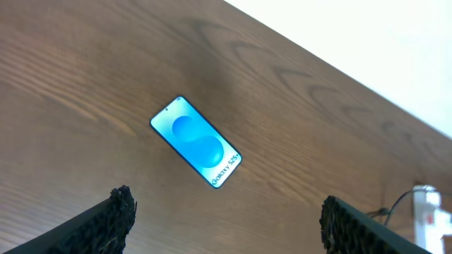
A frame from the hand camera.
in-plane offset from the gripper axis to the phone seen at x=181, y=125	7.7 centimeters left, 9.4 centimeters down
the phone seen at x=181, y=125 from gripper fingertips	29.8 centimeters
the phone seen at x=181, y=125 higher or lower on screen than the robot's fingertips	higher
